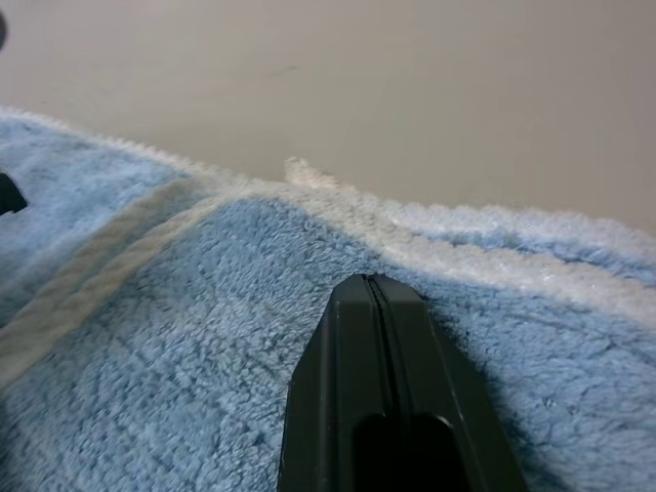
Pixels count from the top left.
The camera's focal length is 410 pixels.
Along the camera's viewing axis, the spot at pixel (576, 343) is 0.073 m out.
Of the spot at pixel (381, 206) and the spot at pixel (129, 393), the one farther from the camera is the spot at pixel (381, 206).
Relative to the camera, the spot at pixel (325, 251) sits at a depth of 0.101 m.
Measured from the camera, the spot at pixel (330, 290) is 0.095 m away.
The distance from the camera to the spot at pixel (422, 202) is 0.130 m.
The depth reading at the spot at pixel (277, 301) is 0.096 m.
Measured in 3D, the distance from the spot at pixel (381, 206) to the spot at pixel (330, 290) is 0.029 m.
